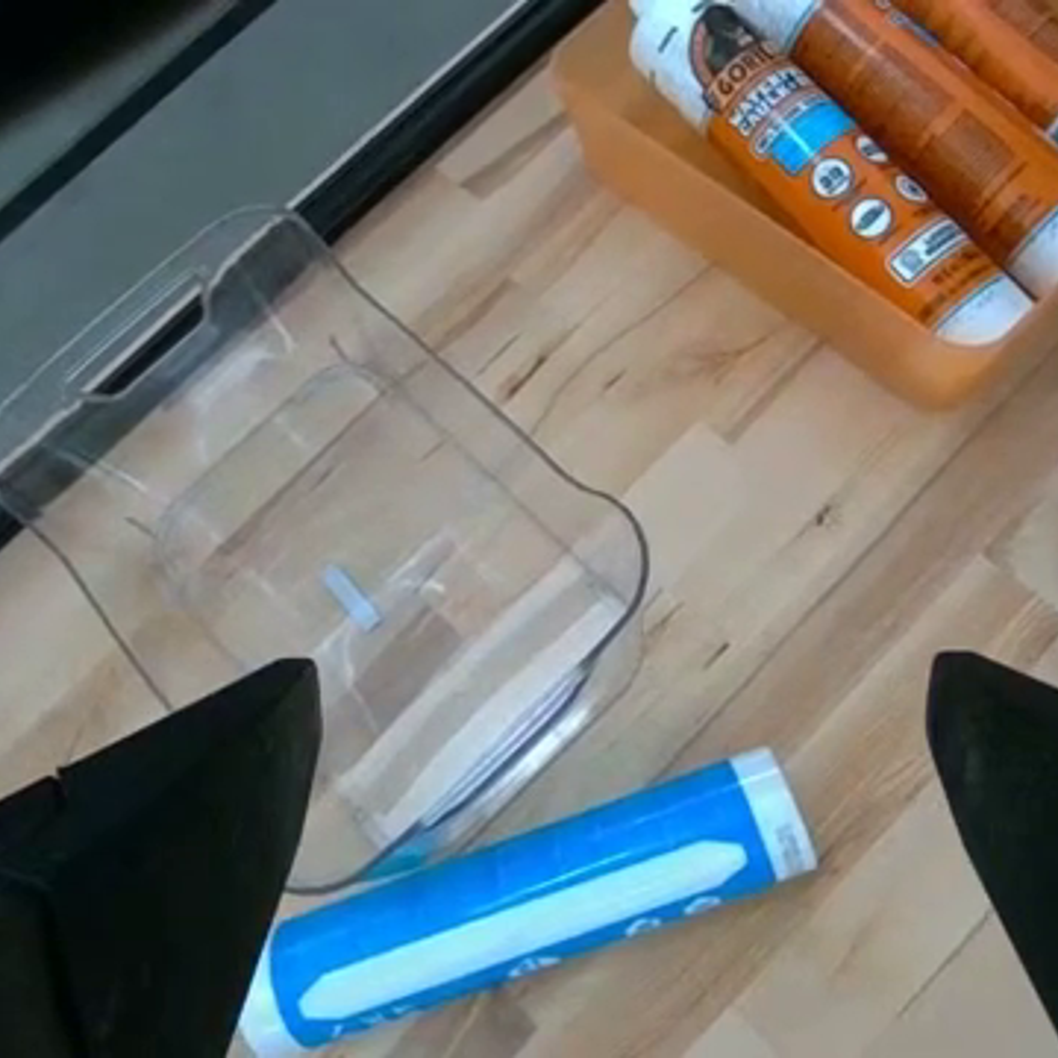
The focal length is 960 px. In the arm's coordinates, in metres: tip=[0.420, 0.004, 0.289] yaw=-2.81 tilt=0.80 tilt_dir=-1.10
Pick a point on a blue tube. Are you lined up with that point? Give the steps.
Blue tube: pixel (686, 847)
Spot straight below the gripper: (676, 893)
Offset right in the image ≈ 0.004 m
Offset up in the image ≈ 0.015 m
Image right, in the arm's axes = (cos(yaw), sin(yaw)) = (cos(-2.81), sin(-2.81)) = (-0.946, -0.326)
Image up, in the arm's axes = (-sin(yaw), cos(yaw)) = (0.326, -0.946)
Move = offset right × image right + offset up × image up = 0.004 × (-0.946, -0.326) + 0.015 × (0.326, -0.946) = (0.001, -0.015) m
New position = tip + move = (0.420, 0.004) + (0.001, -0.015) = (0.421, -0.011) m
Length of the move = √(0.001² + (-0.015)²) = 0.015 m
Lined up (within 0.02 m)? 0.015 < 0.02, so yes
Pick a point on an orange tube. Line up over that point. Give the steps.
Orange tube: pixel (736, 89)
Spot straight below the gripper: (676, 893)
Offset right in the image ≈ 0.046 m
Offset up in the image ≈ 0.329 m
Image right, in the arm's axes = (cos(yaw), sin(yaw)) = (cos(-2.81), sin(-2.81)) = (-0.946, -0.326)
Image up, in the arm's axes = (-sin(yaw), cos(yaw)) = (0.326, -0.946)
Move = offset right × image right + offset up × image up = 0.046 × (-0.946, -0.326) + 0.329 × (0.326, -0.946) = (0.064, -0.326) m
New position = tip + move = (0.420, 0.004) + (0.064, -0.326) = (0.484, -0.322) m
Length of the move = √(0.064² + (-0.326)²) = 0.332 m
Lined up before moving (within 0.02 m)? 0.332 ≥ 0.02, so no
